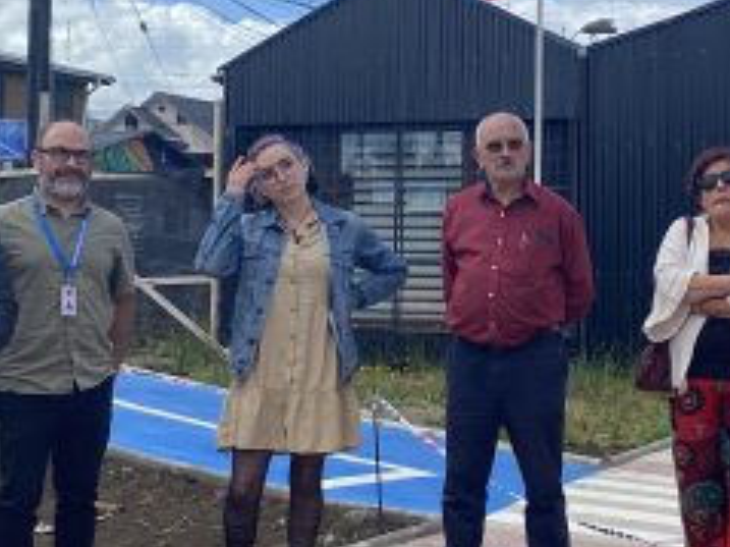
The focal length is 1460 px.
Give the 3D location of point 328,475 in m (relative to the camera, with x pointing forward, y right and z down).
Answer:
(9.27, -0.22, 1.26)

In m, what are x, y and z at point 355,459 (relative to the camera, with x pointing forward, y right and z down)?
(10.00, -0.05, 1.26)

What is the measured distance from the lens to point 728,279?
16.8 ft

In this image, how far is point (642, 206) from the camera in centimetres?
1484

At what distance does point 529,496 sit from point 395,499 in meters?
3.04

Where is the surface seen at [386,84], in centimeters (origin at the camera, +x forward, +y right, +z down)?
(1591, 24, -208)

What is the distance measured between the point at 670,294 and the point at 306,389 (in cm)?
140

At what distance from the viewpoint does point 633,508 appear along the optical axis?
27.1 feet

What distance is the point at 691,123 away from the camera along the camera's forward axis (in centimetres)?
1463

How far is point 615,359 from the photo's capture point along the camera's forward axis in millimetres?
14382

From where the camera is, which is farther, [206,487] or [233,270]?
[206,487]

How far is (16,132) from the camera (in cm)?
1883

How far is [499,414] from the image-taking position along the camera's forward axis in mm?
5653

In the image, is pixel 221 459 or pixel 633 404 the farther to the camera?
pixel 633 404

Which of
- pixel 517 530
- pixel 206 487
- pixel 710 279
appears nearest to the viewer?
pixel 710 279

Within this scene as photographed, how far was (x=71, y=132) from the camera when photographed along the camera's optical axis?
5.70 m

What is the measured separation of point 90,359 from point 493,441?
1.55 metres

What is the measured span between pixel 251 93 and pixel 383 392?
196 inches

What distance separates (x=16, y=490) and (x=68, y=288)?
75 cm

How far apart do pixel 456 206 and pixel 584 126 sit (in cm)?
953

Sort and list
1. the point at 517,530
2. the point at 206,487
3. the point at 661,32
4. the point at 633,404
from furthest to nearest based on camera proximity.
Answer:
the point at 661,32, the point at 633,404, the point at 206,487, the point at 517,530

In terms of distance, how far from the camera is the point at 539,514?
18.2ft

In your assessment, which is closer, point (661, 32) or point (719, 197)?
point (719, 197)
